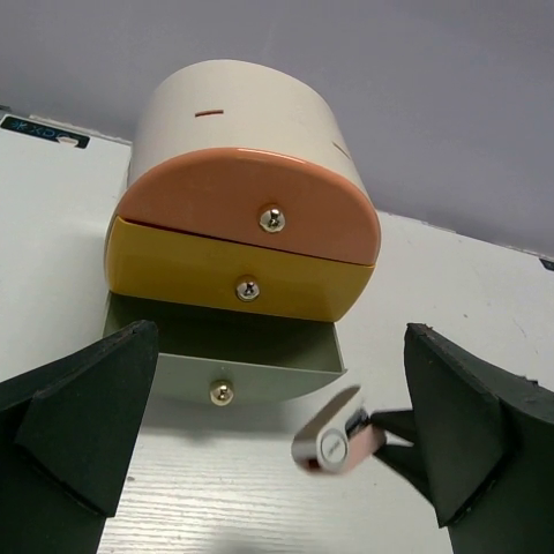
max dimension of the cream box: 12.3 inches.
true width of the cream box: 8.5 inches.
the cream box z-depth: 13.7 inches.
